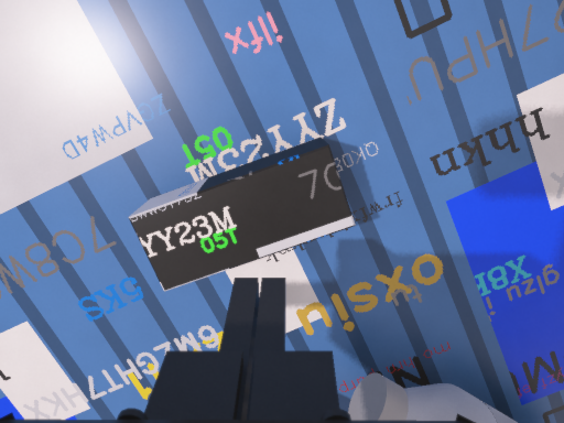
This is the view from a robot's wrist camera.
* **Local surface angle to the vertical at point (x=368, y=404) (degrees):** 0
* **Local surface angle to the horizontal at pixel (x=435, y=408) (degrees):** 75
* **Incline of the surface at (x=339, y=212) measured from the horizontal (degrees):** 0
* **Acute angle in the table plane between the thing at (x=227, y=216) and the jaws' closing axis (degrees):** 19
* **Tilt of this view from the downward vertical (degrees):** 16
